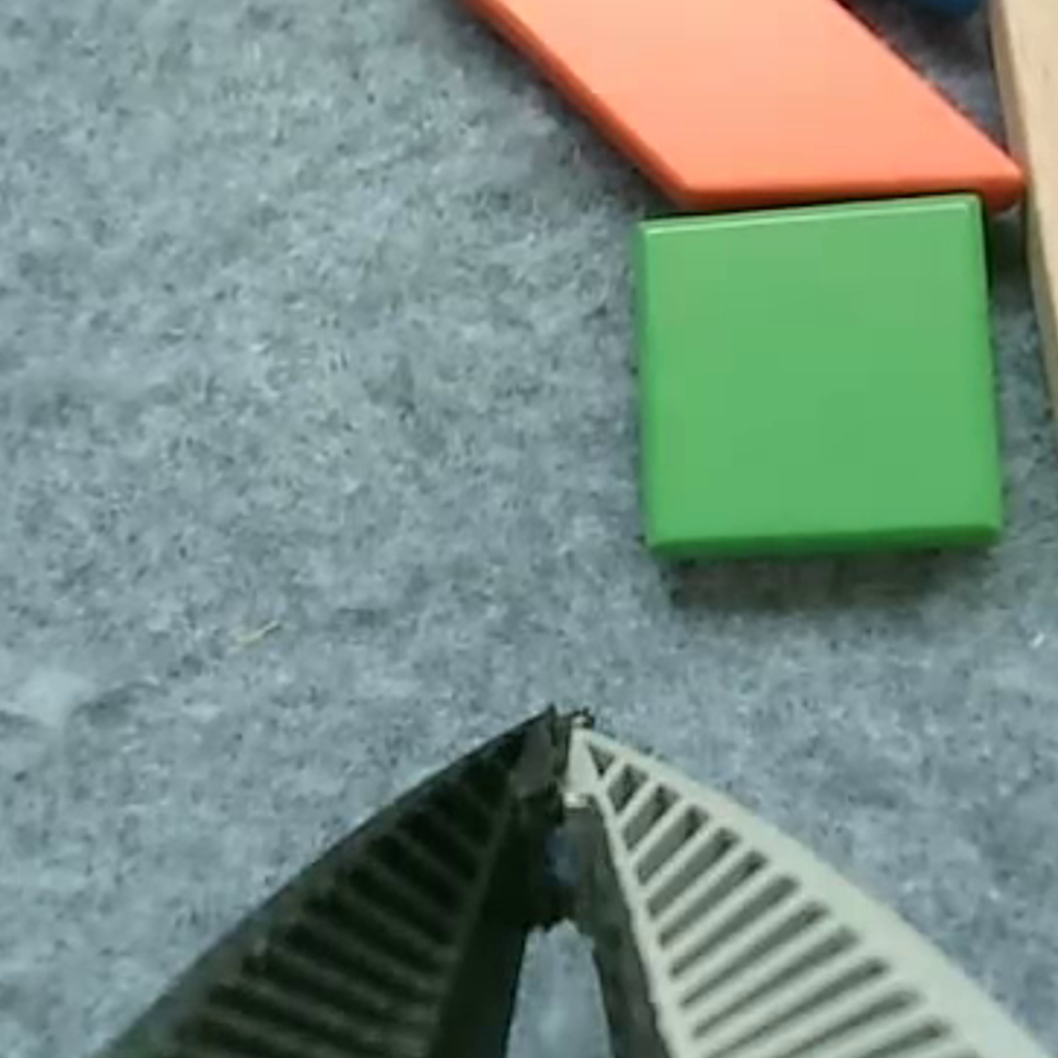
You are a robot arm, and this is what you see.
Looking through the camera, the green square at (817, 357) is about one hundred thirty millimetres away.
